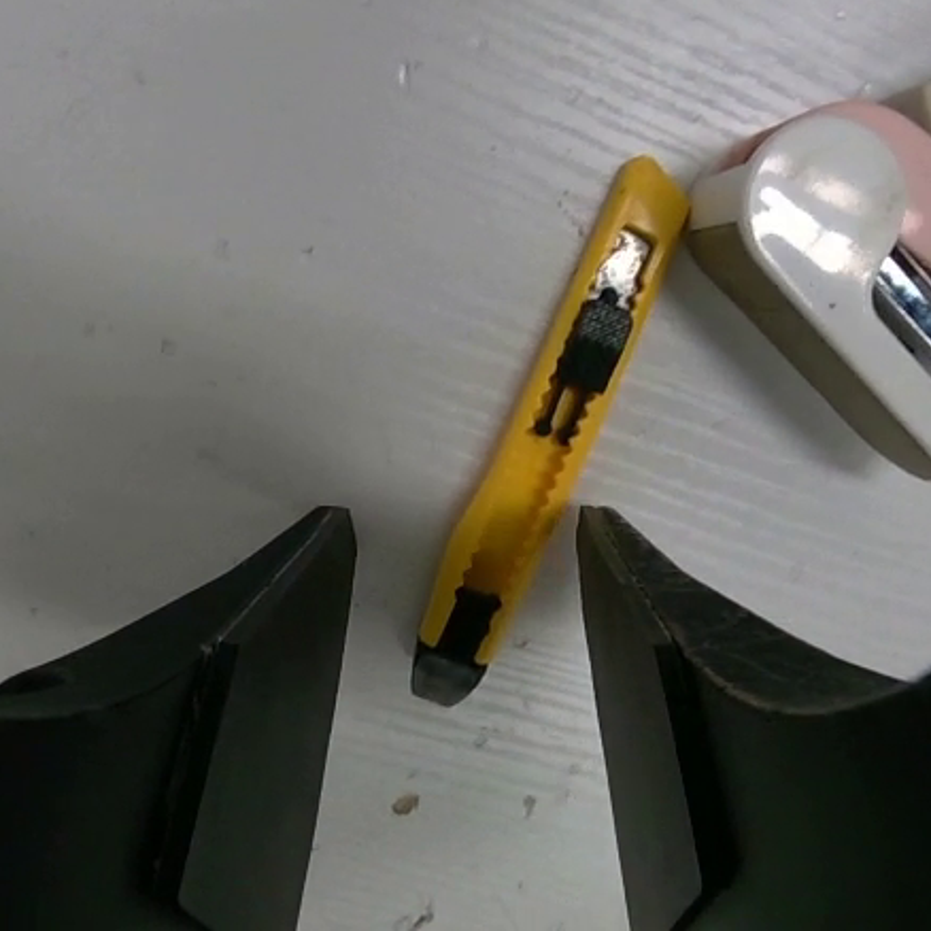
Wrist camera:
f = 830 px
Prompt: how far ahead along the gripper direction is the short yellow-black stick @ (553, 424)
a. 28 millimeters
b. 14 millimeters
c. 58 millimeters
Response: b. 14 millimeters

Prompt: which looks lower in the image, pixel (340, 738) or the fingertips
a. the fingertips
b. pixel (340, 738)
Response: b. pixel (340, 738)

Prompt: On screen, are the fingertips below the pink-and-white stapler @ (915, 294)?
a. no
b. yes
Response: b. yes

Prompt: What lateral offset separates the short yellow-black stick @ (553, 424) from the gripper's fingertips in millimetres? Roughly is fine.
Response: 16 millimeters to the right

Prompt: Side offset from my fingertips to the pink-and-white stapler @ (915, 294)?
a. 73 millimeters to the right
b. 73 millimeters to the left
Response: a. 73 millimeters to the right

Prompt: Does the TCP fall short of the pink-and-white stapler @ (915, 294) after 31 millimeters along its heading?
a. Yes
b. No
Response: b. No

